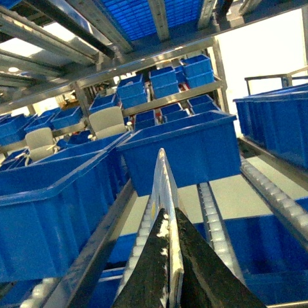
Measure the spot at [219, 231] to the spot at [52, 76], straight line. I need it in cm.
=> Roughly 97.7 cm.
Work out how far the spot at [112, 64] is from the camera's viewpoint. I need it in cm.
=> Roughly 107.8 cm.
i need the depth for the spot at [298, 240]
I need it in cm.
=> Roughly 44.6 cm.
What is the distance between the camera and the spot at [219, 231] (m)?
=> Roughly 0.491 m.
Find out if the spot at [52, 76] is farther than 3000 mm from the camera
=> No.
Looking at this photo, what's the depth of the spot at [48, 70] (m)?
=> Roughly 1.033 m.
